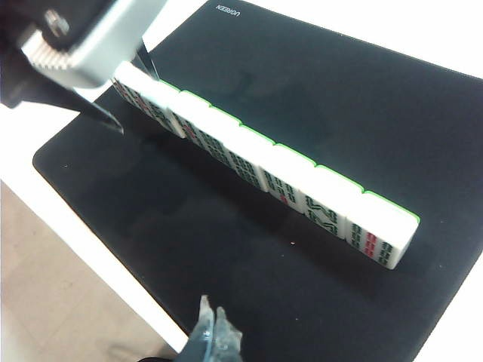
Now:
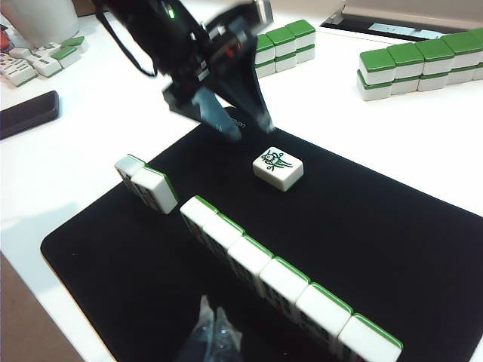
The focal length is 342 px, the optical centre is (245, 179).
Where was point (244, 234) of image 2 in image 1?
[240, 124]
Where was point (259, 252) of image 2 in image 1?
[261, 141]
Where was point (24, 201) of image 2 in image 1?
[9, 120]
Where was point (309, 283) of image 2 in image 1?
[315, 166]
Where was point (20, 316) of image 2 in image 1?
[42, 246]
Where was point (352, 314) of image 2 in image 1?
[362, 193]
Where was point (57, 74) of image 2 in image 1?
out of view
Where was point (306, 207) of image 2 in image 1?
[310, 97]
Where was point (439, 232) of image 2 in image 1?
[460, 108]
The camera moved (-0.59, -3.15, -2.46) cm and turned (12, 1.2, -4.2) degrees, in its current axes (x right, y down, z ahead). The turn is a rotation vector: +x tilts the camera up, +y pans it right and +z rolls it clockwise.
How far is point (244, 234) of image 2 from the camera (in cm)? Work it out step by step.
In image 1: (240, 124)
Lens distortion: small
With the camera's turn undone = (240, 124) rotated by (-12, -1.2, 4.2) degrees = (234, 196)
Shift in y = 196 − 234 = -38 px
Pixels from centre = 196 − 179 = 17 px
Depth = (focal length × move down − pixels from centre × move ahead) / shift = (342 × (-3.15) − 17 × (-2.46)) / (-38) = (-1077.3 − (-41.82)) / (-38) = -1035.48 / (-38) = 27.2 cm
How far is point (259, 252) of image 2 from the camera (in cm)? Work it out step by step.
In image 1: (261, 141)
Lens distortion: small
With the camera's turn undone = (261, 141) rotated by (-12, -1.2, 4.2) degrees = (254, 214)
Shift in y = 214 − 252 = -38 px
Pixels from centre = 214 − 179 = 35 px
Depth = (focal length × move down − pixels from centre × move ahead) / shift = (342 × (-3.15) − 35 × (-2.46)) / (-38) = (-1077.3 − (-86.1)) / (-38) = -991.2 / (-38) = 26.1 cm
